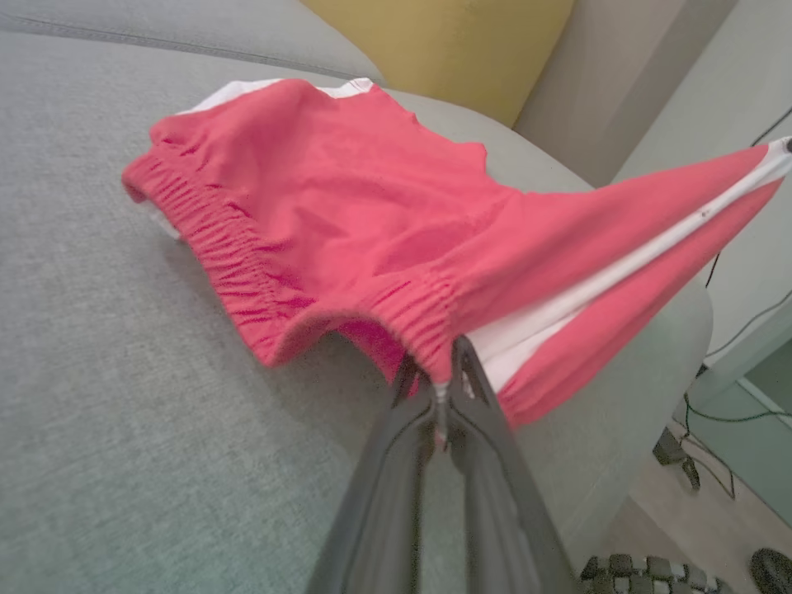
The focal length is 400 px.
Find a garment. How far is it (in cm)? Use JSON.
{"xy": [355, 232], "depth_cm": 20.3}
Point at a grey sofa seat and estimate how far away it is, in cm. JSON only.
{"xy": [131, 460], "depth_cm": 11.4}
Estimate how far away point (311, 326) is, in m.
0.124
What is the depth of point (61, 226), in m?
0.150
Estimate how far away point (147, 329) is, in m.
0.139
